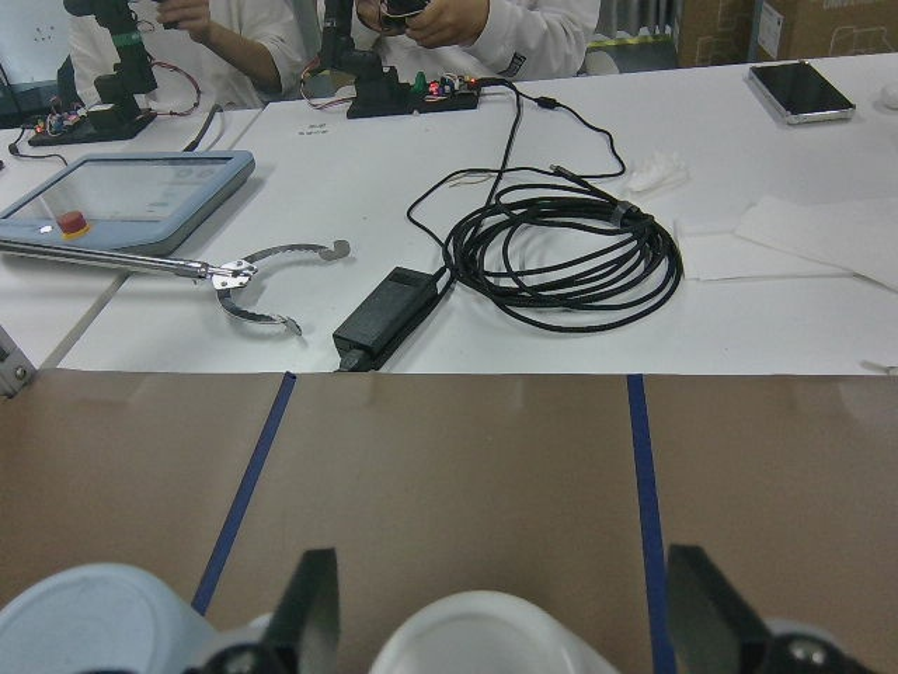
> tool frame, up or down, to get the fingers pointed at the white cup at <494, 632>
down
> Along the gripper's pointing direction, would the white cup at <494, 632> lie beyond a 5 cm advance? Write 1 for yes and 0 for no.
0
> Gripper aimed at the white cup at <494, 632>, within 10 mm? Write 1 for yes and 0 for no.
0
